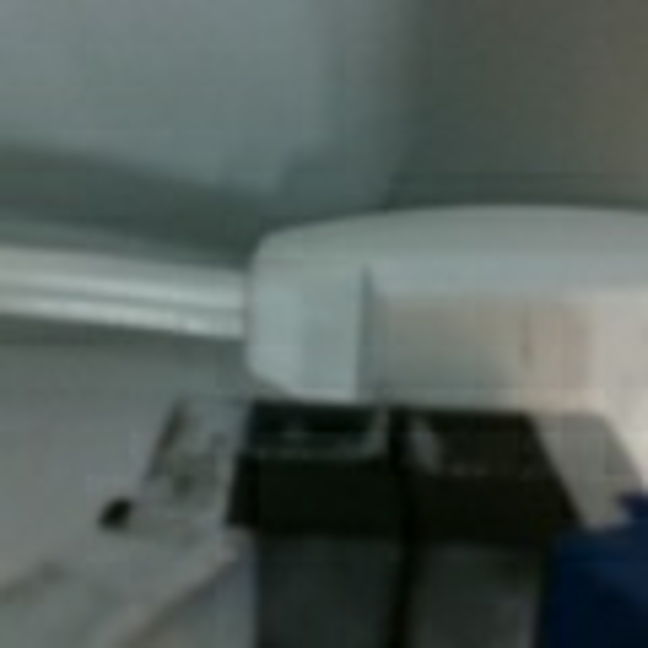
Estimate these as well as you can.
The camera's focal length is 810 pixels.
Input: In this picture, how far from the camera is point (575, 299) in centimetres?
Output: 6.5 centimetres.
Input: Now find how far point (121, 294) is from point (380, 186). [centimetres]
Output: 2.7 centimetres.
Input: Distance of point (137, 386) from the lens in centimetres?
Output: 9.5 centimetres.
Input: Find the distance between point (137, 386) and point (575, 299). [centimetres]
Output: 5.2 centimetres.
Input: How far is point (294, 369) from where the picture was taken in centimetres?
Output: 7.4 centimetres.
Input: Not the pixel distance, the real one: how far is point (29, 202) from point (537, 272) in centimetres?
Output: 5.2 centimetres.
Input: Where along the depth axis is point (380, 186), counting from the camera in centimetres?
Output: 8.1 centimetres.
